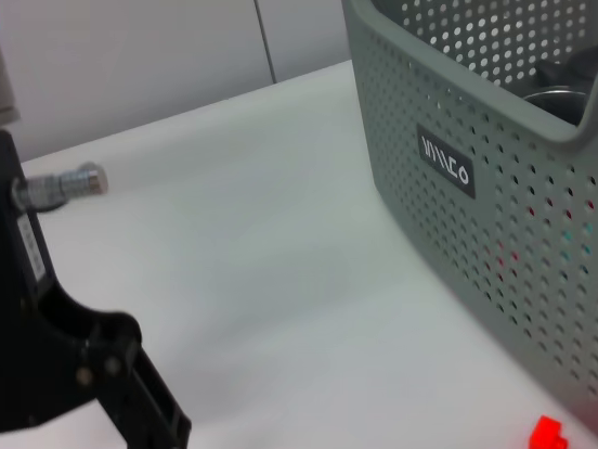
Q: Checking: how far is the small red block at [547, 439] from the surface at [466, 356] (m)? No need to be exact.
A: 0.07 meters
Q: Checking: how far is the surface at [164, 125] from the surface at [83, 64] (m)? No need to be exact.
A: 0.09 meters
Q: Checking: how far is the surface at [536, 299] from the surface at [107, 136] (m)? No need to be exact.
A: 0.52 meters
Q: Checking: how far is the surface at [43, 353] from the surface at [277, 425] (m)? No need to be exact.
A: 0.16 meters
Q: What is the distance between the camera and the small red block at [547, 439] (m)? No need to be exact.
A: 0.29 meters
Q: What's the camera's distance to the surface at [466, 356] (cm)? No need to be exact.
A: 35 centimeters
